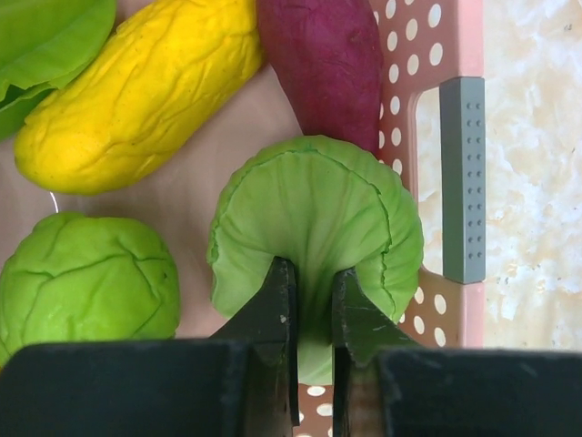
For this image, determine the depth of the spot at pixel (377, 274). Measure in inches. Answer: 5.3
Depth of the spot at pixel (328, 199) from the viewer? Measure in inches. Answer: 5.2
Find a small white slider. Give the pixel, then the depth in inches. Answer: Not visible.
